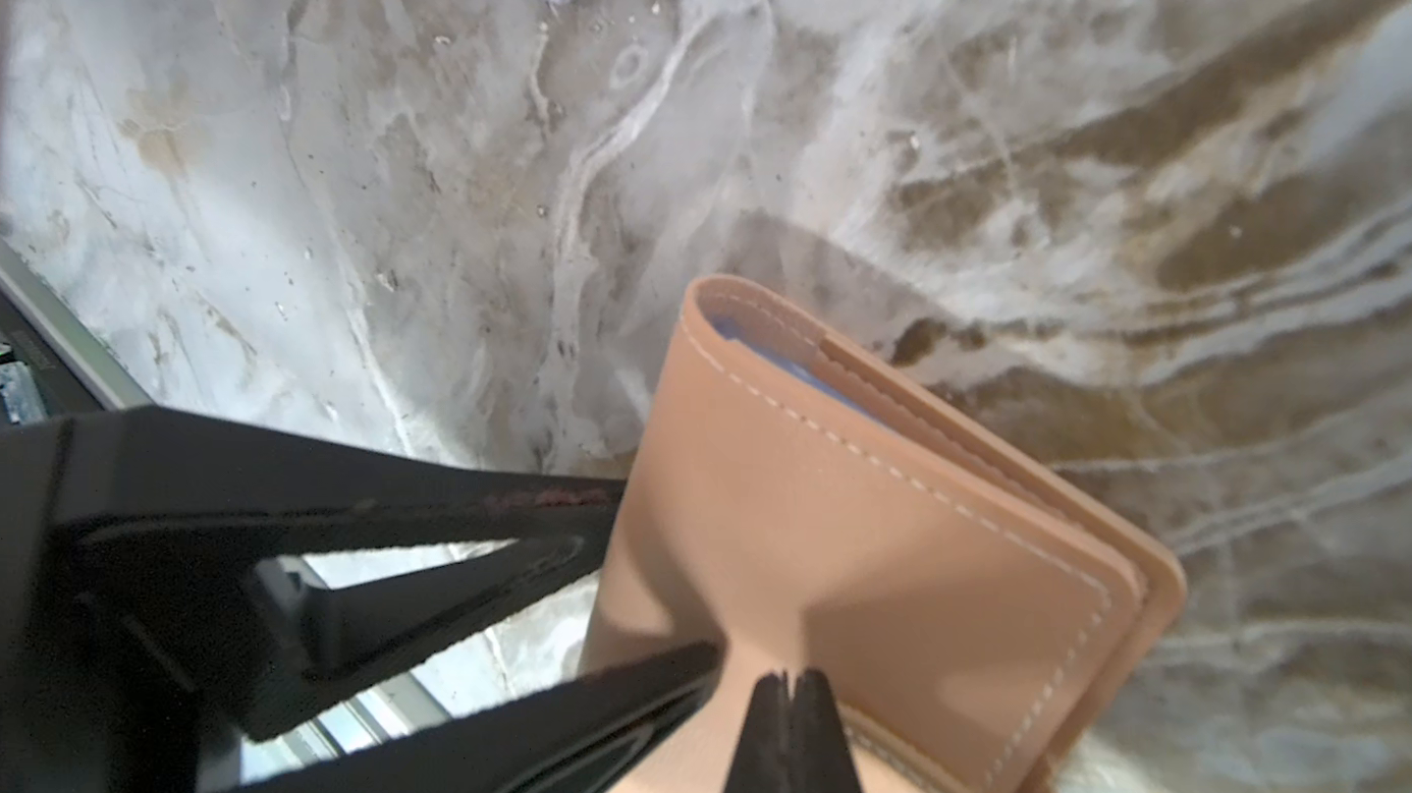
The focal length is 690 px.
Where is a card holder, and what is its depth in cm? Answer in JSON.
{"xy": [836, 531], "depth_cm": 9.3}
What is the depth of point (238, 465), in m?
0.095
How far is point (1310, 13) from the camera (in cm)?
7.3
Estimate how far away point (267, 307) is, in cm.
20.0
